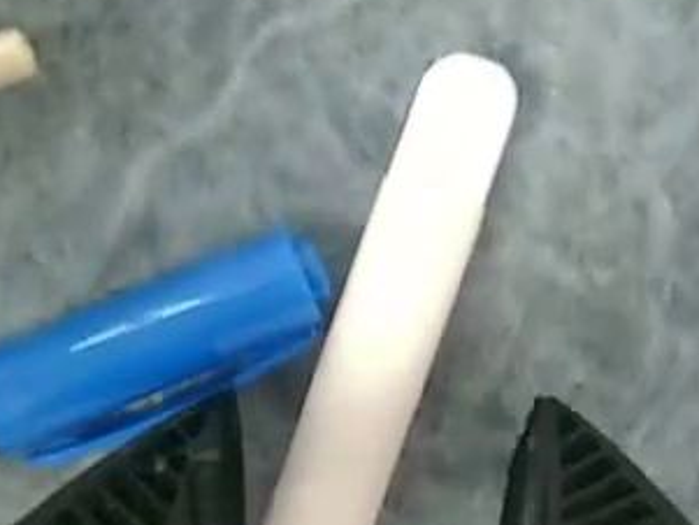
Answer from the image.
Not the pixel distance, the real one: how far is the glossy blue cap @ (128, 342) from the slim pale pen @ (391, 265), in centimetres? about 3.1 centimetres
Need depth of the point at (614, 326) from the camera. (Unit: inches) about 5.2 inches
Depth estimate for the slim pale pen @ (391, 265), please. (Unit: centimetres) about 12.2 centimetres
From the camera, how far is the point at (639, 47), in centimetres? about 13.3 centimetres
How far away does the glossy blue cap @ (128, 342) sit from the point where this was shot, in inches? about 4.6 inches
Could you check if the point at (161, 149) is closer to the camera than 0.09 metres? no
